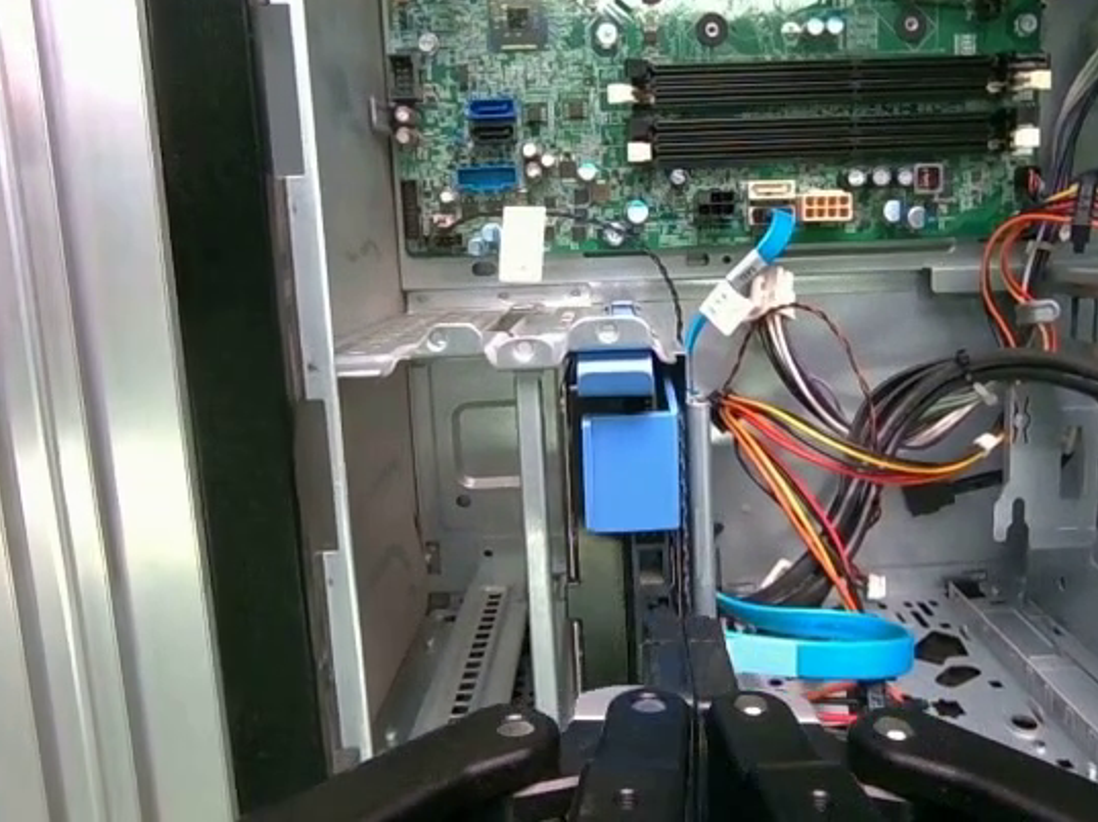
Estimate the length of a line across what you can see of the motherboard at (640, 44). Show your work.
Physical span ≈ 24.2 cm
Edges: (389, 48), (1037, 39)
Span in the image = √((1037 - 389)² + (48 - 39)²) = 648 px
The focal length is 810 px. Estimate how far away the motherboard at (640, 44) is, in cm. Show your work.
Depth = focal length × physical span / span in the image = 810 × 24.2 / 648 = 30.2 cm
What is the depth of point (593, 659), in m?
0.19
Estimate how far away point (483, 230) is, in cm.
29.5
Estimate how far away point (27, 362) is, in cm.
15.3
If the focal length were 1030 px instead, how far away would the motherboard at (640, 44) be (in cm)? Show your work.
Depth = focal length × physical span / span in the image = 1030 × 24.2 / 648 = 38.5 cm
